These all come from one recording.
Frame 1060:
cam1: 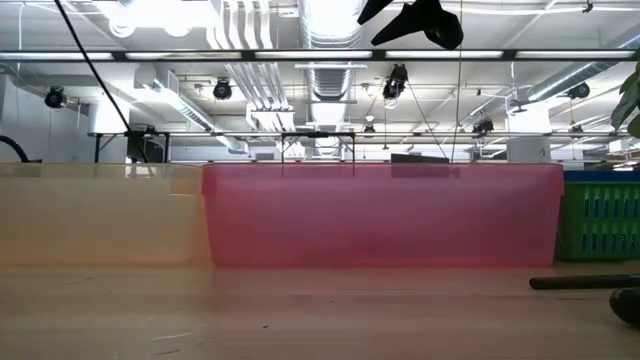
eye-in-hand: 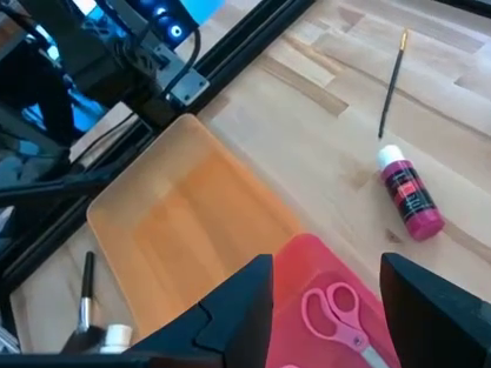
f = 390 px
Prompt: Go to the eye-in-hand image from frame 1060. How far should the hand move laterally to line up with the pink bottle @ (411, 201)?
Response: Right by 9.3 cm

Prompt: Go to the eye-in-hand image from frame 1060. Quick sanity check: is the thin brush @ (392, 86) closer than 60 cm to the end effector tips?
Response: Yes

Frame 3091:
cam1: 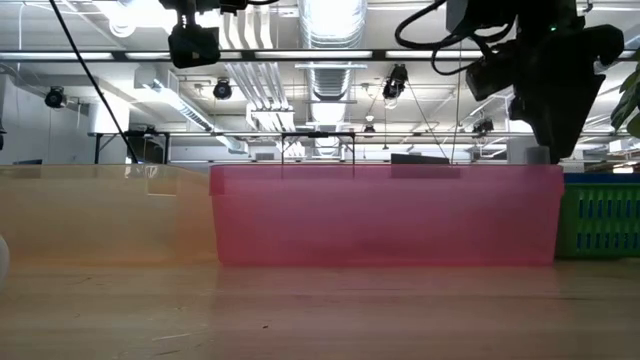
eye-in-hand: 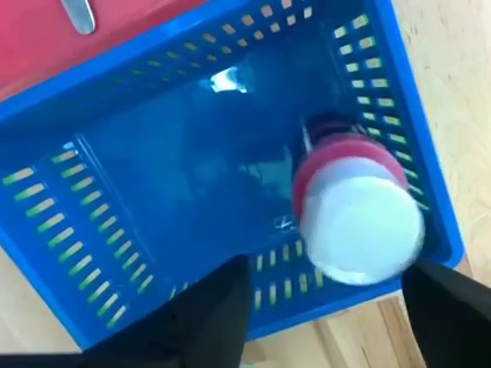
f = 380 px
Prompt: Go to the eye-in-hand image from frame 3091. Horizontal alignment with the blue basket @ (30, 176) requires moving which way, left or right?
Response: Left

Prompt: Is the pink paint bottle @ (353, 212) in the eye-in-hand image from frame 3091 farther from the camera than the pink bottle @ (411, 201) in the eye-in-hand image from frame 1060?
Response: No

